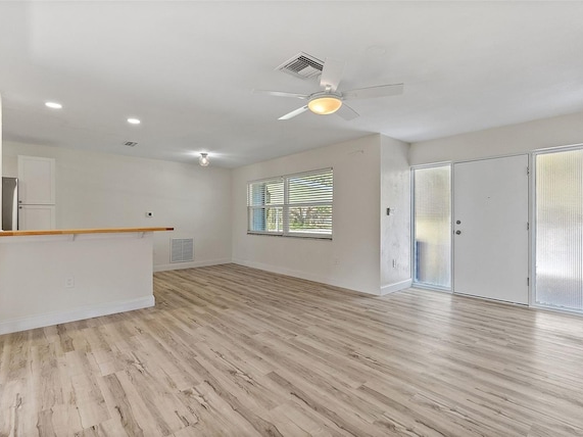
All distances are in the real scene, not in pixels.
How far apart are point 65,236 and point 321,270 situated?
151 inches

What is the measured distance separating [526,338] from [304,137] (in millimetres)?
3701

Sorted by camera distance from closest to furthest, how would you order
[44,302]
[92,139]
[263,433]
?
[263,433]
[44,302]
[92,139]

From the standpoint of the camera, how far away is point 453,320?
11.7 ft

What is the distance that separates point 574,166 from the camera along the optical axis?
377 cm

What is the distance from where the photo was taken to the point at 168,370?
7.67ft

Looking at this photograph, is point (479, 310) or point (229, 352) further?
point (479, 310)

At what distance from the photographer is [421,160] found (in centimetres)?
511

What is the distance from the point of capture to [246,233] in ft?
23.8

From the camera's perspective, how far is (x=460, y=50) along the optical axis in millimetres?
2269

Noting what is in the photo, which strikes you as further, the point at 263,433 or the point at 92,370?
the point at 92,370

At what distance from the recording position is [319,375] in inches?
89.8

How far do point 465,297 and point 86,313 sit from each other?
16.8 feet

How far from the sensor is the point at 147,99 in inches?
126

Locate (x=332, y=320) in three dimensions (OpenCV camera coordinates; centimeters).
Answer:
(47, 119, 352)

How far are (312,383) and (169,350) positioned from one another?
4.43 feet

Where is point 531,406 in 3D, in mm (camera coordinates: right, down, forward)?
(1518, 1194, 1929)

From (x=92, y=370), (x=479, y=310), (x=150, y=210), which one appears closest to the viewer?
(x=92, y=370)

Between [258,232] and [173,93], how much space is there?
4258 millimetres

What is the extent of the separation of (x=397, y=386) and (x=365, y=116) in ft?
9.77

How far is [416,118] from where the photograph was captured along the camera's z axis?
3.90 m

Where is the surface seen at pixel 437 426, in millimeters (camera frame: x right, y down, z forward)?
(837, 1194, 1741)

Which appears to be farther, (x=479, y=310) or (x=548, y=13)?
(x=479, y=310)
